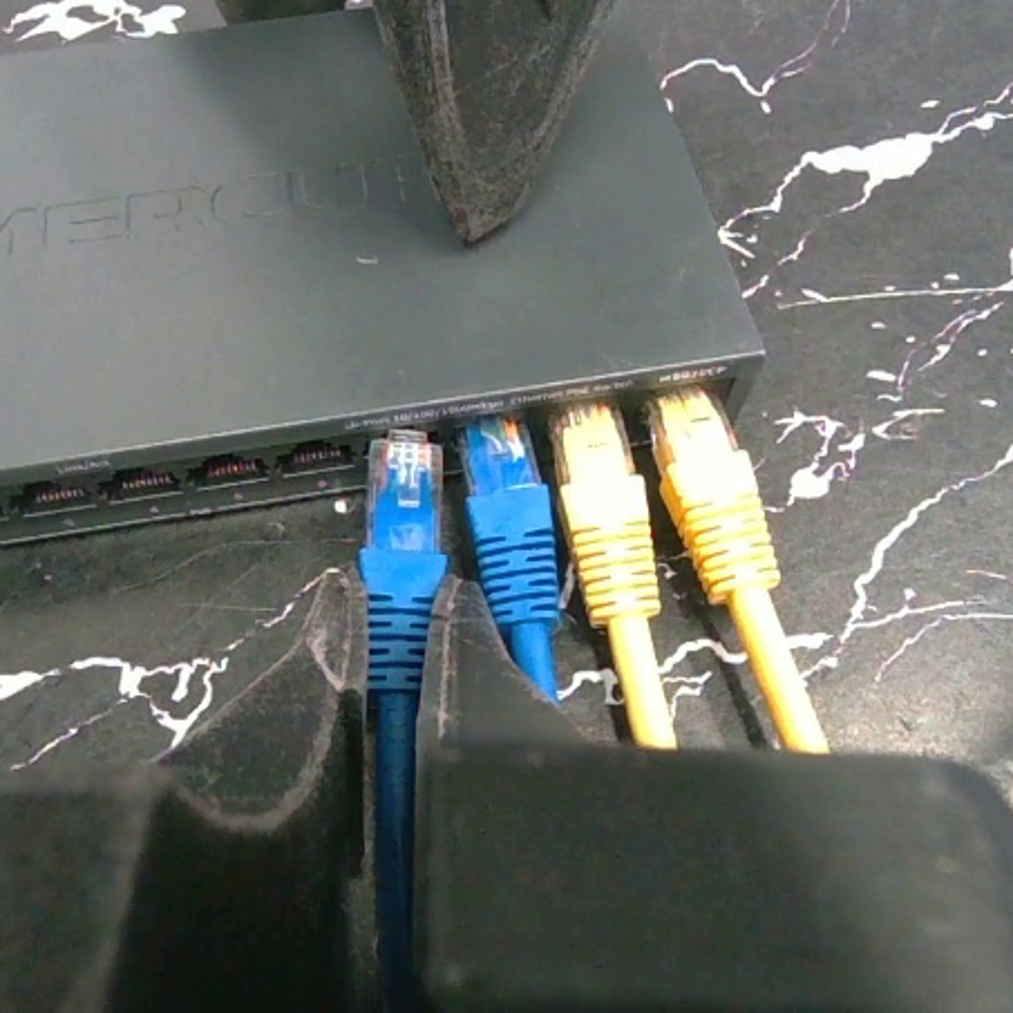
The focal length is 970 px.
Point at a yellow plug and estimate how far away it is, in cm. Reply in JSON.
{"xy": [712, 493], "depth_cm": 14.8}
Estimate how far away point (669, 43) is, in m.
0.227
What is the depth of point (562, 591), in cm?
16.1
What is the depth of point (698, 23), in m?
0.230
